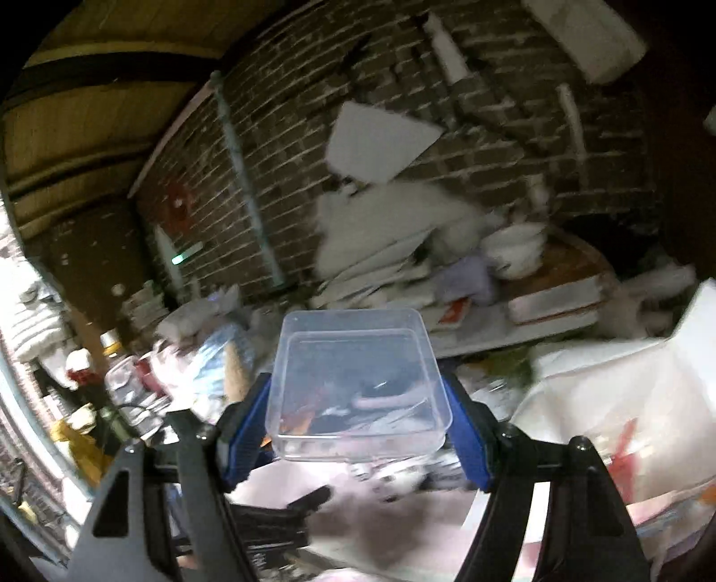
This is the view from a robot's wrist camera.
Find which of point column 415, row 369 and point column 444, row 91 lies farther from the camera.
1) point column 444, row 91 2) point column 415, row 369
1
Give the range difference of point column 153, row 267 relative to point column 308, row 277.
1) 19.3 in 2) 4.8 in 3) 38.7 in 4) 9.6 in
1
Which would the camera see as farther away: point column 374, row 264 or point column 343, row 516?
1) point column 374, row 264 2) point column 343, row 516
1
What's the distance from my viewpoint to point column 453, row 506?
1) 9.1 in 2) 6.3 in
1
